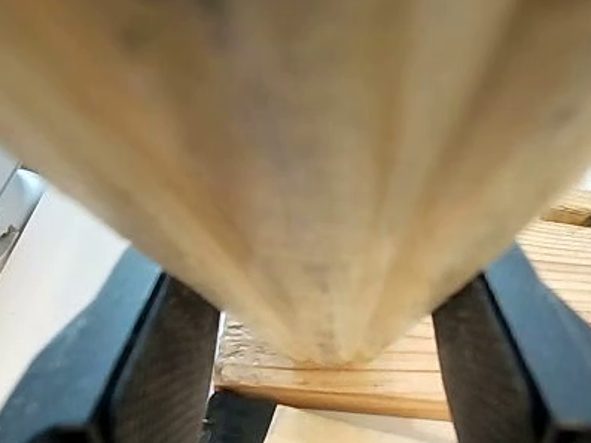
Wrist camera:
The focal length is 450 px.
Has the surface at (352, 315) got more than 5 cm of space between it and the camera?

Yes

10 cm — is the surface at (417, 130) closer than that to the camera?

Yes

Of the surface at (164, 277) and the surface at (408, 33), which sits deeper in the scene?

The surface at (164, 277)

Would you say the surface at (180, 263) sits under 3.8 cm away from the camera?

No

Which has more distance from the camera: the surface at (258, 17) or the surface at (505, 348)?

The surface at (505, 348)

